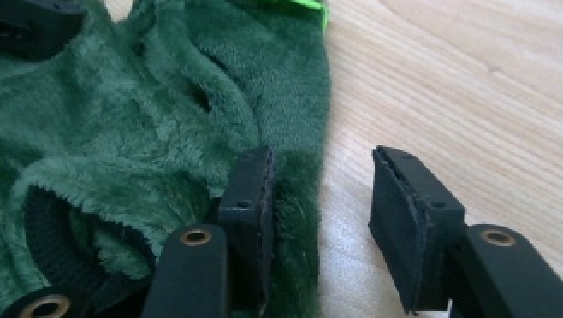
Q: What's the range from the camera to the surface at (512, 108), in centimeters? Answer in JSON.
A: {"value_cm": 12.6}
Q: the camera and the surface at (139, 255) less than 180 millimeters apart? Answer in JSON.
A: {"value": true}
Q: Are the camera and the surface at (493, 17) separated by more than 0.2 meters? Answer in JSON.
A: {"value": false}
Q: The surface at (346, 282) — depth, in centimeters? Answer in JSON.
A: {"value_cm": 11.1}
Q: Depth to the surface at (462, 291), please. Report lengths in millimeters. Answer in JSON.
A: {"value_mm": 66}
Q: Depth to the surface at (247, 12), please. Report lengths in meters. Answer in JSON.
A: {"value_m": 0.128}
